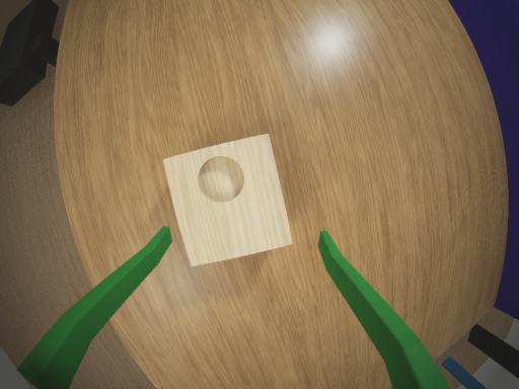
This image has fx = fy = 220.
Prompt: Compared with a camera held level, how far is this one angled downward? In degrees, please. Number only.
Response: 84

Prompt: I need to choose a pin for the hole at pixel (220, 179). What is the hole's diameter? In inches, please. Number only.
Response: 1.8

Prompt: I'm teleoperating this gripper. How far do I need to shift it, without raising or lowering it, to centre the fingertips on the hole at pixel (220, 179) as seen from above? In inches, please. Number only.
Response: 1.6

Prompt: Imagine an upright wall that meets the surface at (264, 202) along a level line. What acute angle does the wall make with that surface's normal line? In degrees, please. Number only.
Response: 0

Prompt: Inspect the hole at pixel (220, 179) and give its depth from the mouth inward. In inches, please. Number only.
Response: 0.4

